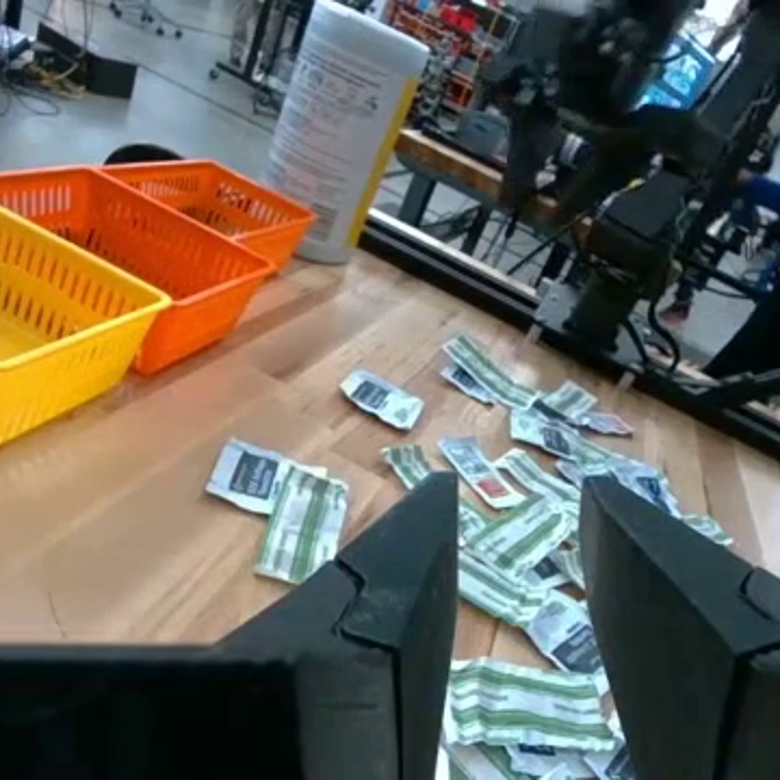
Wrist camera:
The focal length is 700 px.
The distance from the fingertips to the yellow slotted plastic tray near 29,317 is 37.0cm.
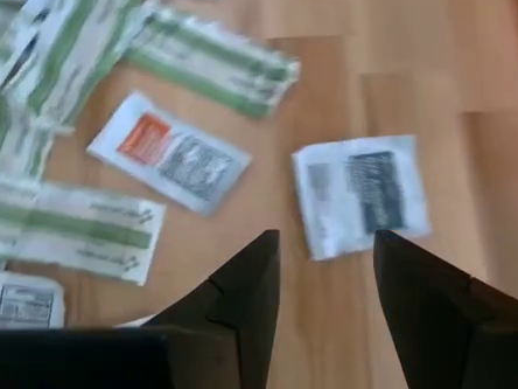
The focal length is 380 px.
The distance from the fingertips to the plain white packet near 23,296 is 13.1cm.
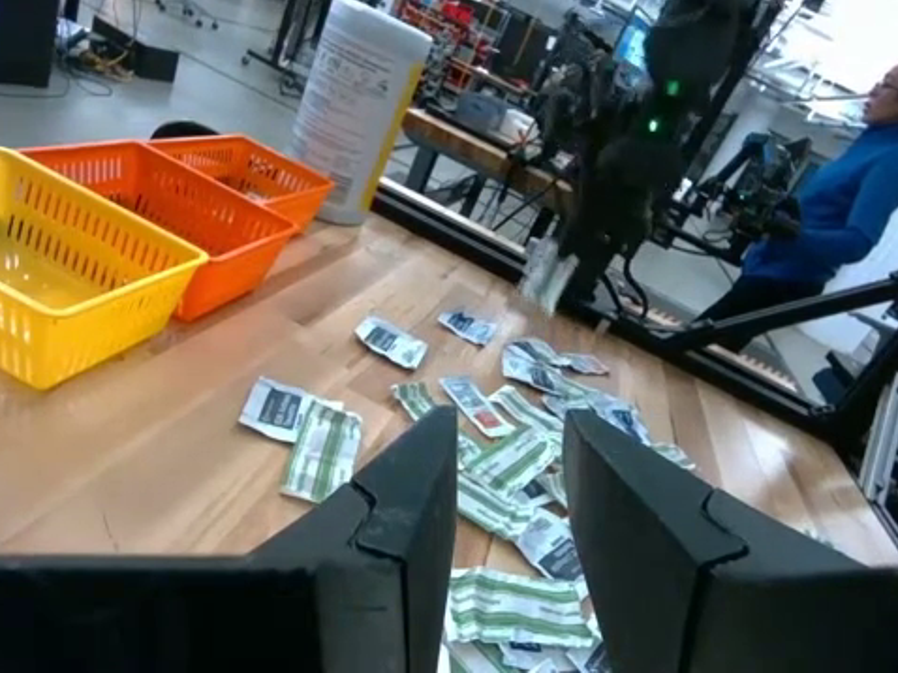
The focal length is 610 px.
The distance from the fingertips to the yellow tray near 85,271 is 37.0cm.
